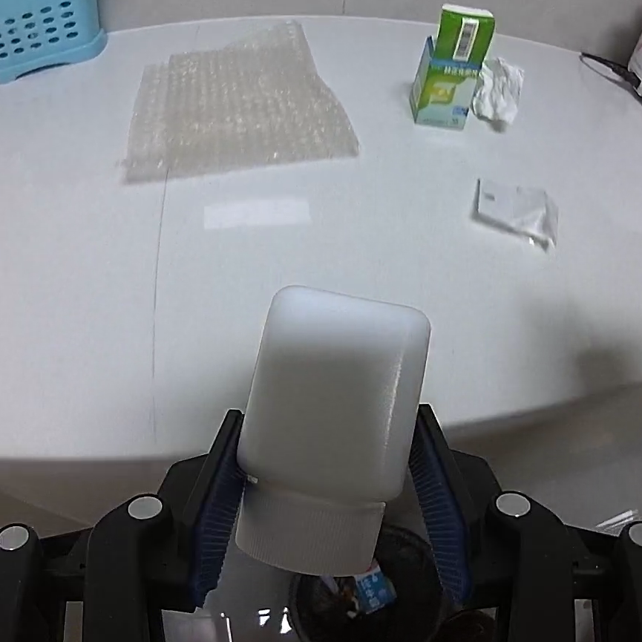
Moving the green carton at (453,68) over to the white plastic bottle requires a horizontal shift in the frame to the left.
With the black trash bin at (368,627) as the reference, the crumpled tissue lies to the right in the picture.
For the green carton at (453,68) to get to the blue utensil holder at (36,24), it must be dragged across the image to the left.
Considering only the image's vertical axis, the way the black trash bin at (368,627) lies from the blue utensil holder at (36,24) is down.
In this shot, the vertical image direction of the white plastic bottle with respect to the green carton at (453,68) is down.
Relative to the green carton at (453,68), the black trash bin at (368,627) in camera depth is farther.
Vertical direction of the white plastic bottle from the crumpled tissue in the frame: down
Relative to the blue utensil holder at (36,24), the white plastic bottle in camera depth is closer.
